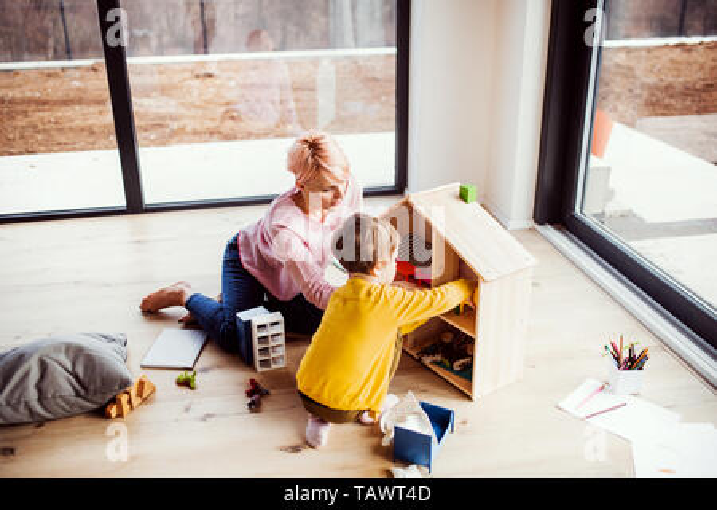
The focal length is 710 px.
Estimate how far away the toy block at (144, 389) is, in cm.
216.4
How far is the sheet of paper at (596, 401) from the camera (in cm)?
211.5
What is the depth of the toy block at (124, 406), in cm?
208.8
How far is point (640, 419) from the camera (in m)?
2.02
